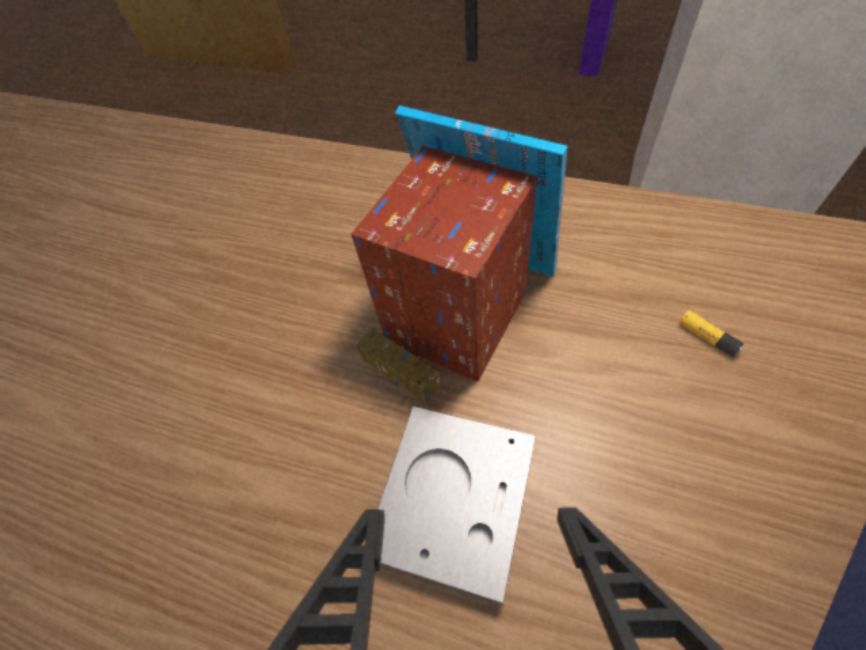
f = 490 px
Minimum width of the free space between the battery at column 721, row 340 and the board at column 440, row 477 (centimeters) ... 17.2
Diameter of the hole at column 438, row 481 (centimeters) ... 5.0
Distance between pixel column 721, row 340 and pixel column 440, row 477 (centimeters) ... 26.0
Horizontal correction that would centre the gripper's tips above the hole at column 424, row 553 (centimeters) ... 4.0
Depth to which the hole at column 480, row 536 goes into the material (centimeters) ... 1.0
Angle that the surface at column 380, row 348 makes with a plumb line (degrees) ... 90
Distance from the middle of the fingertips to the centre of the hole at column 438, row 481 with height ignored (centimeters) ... 7.2
